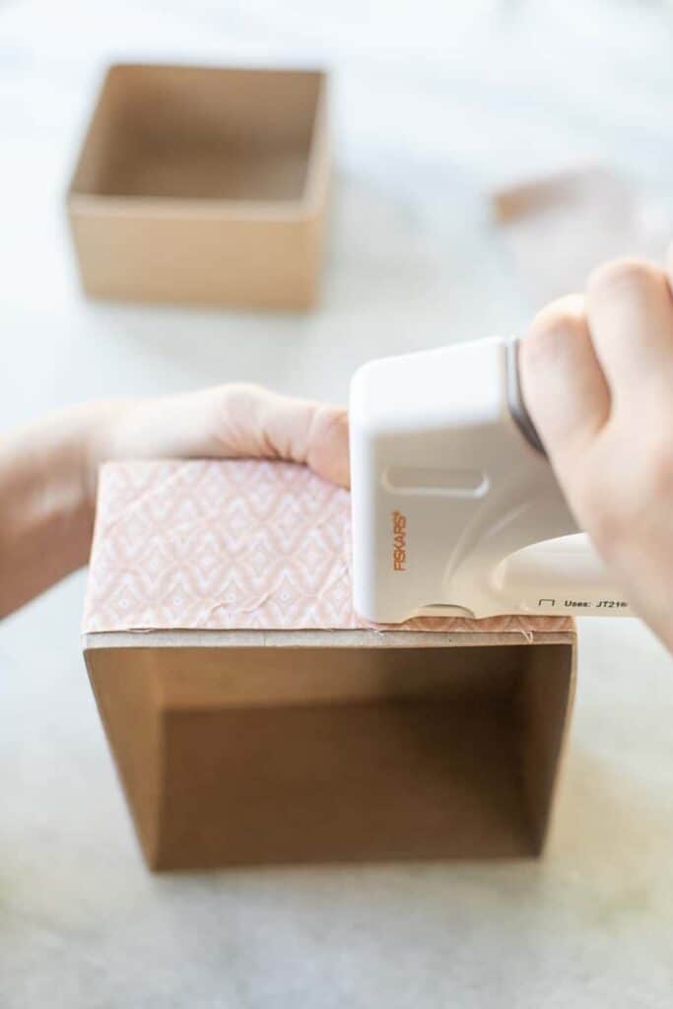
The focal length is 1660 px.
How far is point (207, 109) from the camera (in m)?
0.669
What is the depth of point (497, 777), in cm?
50.3
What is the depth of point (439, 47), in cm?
73.7
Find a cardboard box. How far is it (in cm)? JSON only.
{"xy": [302, 684], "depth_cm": 51.6}
